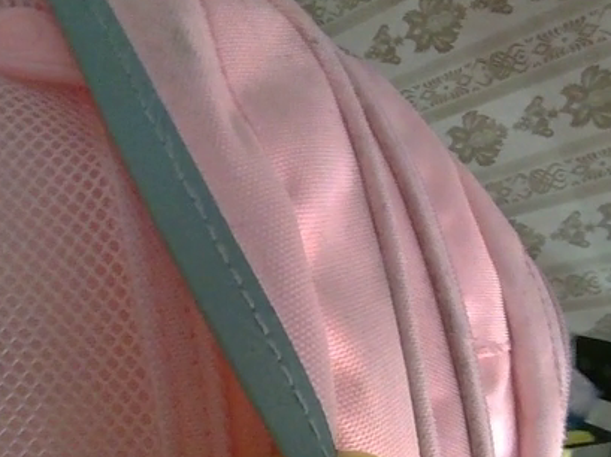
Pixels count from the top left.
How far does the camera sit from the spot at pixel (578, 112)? 63.3 centimetres from the camera.
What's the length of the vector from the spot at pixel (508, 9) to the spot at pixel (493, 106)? ~10.3 centimetres
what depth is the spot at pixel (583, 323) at The spot at pixel (583, 323) sits about 71.9 centimetres away.
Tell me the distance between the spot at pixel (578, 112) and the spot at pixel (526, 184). My estimate is 9.8 centimetres.
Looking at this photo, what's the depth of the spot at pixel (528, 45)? Its depth is about 63.2 centimetres.
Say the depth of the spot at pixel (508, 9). Looks like 62.7 centimetres.
